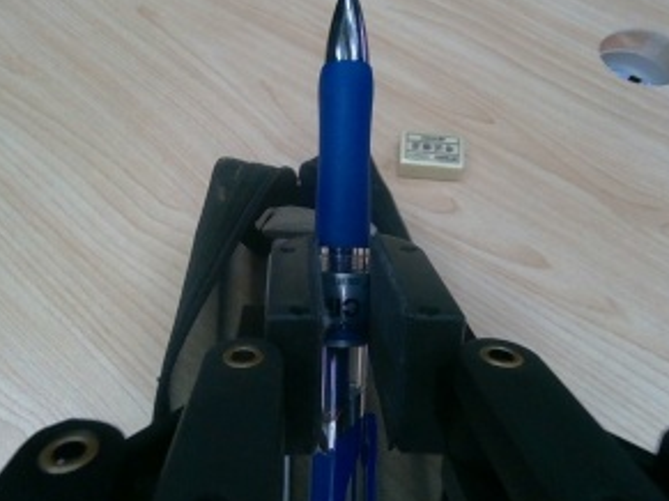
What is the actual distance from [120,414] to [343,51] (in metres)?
0.175

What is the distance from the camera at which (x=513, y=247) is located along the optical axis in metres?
0.250

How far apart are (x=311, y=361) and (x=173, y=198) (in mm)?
204

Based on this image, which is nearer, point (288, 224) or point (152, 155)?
point (288, 224)

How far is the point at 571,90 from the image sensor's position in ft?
0.993

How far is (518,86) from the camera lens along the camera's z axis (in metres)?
0.304

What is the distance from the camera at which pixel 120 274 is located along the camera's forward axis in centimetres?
23.7

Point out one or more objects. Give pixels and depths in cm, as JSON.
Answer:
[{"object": "open black pencil case", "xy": [226, 228], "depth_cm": 17.1}, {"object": "blue pen", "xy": [343, 155], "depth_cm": 10.7}, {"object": "small cream eraser", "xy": [431, 152], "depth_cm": 26.2}]

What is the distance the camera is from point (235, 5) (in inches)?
13.31

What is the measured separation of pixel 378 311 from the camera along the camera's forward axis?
0.310 ft

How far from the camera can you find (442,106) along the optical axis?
295mm

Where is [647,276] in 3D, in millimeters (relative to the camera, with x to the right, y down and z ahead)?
(145, 12, 244)

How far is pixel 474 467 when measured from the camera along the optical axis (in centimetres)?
7.0

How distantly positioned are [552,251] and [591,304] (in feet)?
0.098

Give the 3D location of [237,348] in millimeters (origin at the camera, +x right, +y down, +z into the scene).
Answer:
(-15, 15, 74)

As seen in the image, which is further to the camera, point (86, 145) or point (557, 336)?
point (86, 145)

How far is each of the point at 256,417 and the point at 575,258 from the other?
22.6 cm

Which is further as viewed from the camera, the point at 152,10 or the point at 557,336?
the point at 152,10
